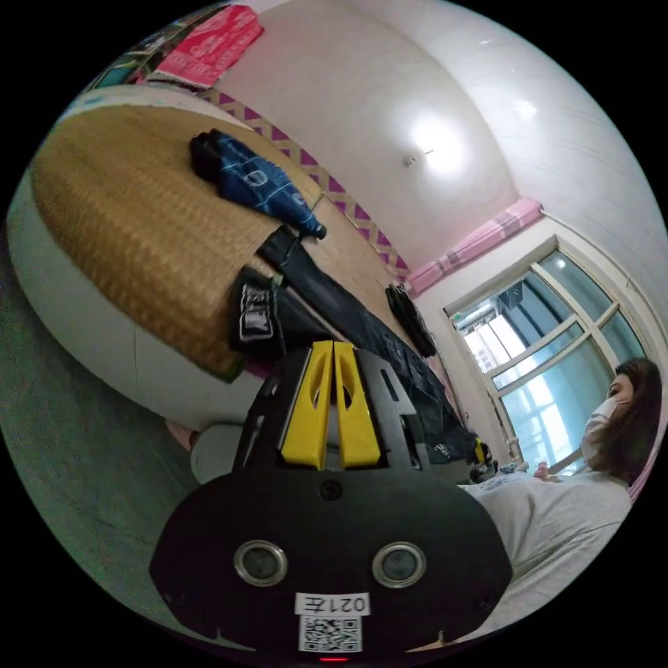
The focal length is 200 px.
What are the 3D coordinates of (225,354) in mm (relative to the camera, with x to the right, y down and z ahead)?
(-150, 19, 237)

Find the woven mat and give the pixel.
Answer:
[132, 209]

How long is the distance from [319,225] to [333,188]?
208.1 centimetres

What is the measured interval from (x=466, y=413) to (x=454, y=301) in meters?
1.471

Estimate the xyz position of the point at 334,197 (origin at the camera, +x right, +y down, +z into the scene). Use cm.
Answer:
(-3.8, -186.1, 216.2)

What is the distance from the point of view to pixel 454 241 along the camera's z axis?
2481mm

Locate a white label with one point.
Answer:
(255, 320)

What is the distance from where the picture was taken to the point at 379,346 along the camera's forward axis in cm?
67.6

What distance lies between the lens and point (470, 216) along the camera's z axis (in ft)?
7.104

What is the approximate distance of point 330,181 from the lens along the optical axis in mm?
2024

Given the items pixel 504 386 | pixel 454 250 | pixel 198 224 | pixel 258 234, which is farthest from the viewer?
pixel 454 250

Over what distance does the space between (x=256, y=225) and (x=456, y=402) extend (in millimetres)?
2058

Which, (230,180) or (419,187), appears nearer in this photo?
(230,180)

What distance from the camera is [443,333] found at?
228.1 cm

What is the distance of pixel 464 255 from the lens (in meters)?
2.357

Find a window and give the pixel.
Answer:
(528, 334)

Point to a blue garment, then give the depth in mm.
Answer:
(257, 177), 425 mm

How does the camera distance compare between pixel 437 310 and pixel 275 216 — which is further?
pixel 437 310

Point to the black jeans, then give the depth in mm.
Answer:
(362, 327), 634 mm

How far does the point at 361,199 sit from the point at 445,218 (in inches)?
49.23

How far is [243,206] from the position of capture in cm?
41.3

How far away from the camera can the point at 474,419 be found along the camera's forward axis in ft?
5.276
